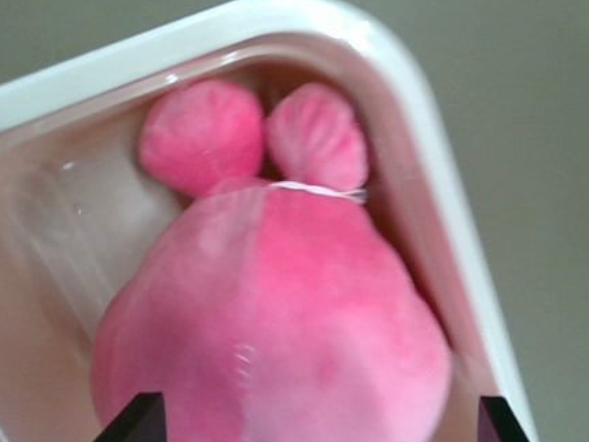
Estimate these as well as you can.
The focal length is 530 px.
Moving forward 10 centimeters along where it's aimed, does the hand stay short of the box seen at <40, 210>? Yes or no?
Yes.
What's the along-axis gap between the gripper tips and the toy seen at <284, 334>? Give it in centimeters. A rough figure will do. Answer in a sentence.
Projected onto the approach axis, the distance from the fingertips to the toy seen at <284, 334> comes to 4 centimeters.
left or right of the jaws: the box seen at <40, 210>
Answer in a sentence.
To center on the box seen at <40, 210>, the arm must translate left.
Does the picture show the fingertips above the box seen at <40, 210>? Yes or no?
No.
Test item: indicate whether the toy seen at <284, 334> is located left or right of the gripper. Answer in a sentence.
Relative to my fingers, the toy seen at <284, 334> is on my left.
